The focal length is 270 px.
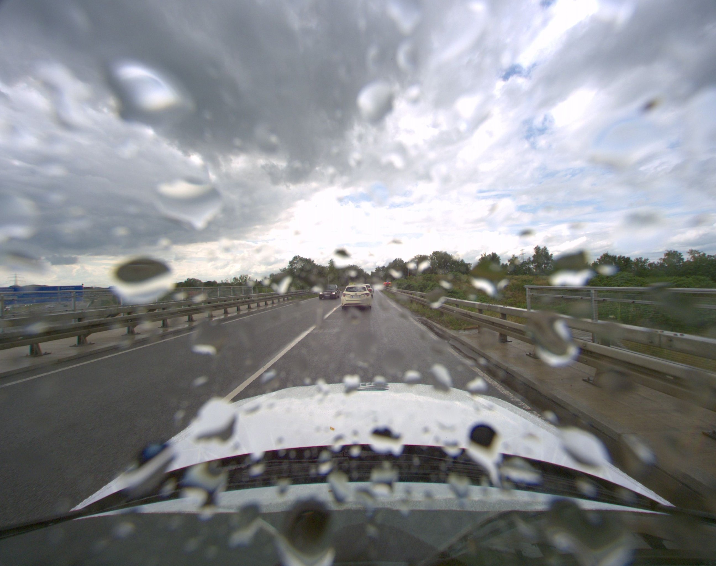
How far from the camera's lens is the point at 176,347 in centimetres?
660

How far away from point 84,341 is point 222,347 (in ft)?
11.3

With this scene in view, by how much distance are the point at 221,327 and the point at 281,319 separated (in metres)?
2.48

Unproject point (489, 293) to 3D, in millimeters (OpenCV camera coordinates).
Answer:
(32787, 3137, 69514)

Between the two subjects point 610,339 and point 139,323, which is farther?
point 139,323

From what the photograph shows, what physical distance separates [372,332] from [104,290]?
10.6 m

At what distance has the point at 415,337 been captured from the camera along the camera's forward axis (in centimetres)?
753

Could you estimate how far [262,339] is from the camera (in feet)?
25.0

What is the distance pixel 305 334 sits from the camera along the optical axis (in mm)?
8149

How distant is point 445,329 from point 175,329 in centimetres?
880

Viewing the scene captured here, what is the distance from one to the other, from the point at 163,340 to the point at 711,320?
8877 cm

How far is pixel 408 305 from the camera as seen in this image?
17.1 meters

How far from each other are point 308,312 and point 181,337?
22.7ft

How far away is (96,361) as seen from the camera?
557 centimetres

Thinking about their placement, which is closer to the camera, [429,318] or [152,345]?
[152,345]

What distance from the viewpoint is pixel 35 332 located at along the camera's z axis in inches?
213

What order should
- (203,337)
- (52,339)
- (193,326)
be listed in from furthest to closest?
(193,326), (203,337), (52,339)

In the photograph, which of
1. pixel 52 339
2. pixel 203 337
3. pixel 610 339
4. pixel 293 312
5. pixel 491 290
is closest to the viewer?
pixel 610 339

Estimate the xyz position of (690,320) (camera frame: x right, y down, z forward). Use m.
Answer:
(67.49, 7.93, 55.18)

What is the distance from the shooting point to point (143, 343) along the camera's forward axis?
23.2 ft

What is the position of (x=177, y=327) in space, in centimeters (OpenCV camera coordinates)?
(-633, 156, 913)

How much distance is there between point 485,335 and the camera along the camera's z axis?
22.8 feet

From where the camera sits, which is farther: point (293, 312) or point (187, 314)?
point (293, 312)
